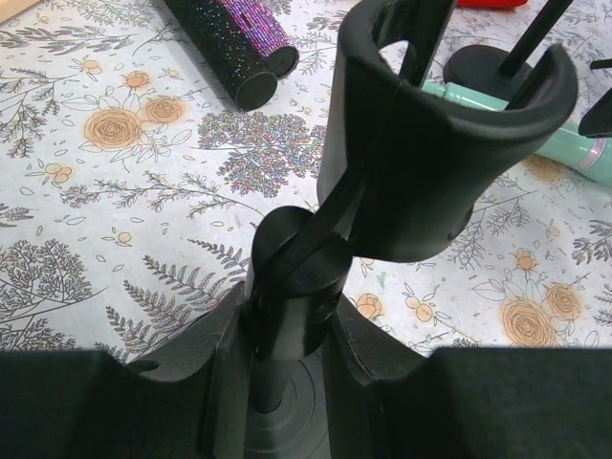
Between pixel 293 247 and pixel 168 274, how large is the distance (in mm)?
182

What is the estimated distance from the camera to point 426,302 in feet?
0.914

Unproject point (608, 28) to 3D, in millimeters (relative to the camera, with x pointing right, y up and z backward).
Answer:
(409, 272, -563)

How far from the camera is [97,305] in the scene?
23.0 centimetres

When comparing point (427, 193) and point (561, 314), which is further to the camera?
point (561, 314)

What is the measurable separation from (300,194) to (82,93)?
183mm

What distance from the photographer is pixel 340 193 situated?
0.260 feet

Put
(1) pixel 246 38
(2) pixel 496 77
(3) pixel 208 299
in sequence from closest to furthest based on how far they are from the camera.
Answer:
(3) pixel 208 299
(1) pixel 246 38
(2) pixel 496 77

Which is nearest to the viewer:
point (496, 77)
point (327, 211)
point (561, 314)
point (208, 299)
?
point (327, 211)

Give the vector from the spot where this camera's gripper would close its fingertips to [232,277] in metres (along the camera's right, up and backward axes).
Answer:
(-0.040, -0.010, -0.108)

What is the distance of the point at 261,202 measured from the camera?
291mm

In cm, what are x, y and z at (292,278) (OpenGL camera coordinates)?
(-0.3, -1.1, -9.0)

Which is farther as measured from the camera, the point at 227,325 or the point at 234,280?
the point at 234,280

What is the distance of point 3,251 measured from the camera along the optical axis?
23.3 centimetres

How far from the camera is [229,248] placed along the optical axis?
0.876 feet

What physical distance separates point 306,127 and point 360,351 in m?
0.280

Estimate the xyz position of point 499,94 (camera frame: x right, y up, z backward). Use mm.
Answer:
(184, 128, -394)

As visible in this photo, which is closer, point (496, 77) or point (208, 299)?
point (208, 299)

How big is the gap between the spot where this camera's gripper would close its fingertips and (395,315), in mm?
140

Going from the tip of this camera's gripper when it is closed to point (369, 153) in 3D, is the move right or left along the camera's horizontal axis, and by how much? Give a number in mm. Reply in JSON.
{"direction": "right", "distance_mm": 17}

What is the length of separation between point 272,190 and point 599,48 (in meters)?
0.499

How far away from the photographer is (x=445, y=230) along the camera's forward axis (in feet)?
0.283

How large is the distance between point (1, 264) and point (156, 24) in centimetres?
25.0

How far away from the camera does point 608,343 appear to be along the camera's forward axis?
11.58 inches

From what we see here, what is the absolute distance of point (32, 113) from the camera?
28.7 centimetres

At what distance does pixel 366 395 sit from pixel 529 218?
0.339 m

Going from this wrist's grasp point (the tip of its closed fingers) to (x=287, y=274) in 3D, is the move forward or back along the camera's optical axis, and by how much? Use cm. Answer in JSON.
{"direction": "back", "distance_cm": 6.0}
